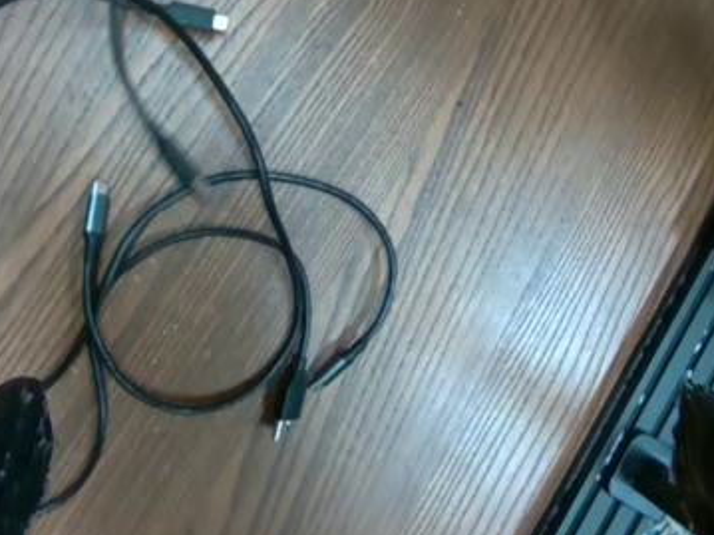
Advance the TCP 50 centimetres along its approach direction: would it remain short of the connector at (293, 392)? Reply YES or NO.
NO.
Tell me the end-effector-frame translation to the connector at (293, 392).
Left 4.5 centimetres, down 19.8 centimetres, forward 21.2 centimetres.
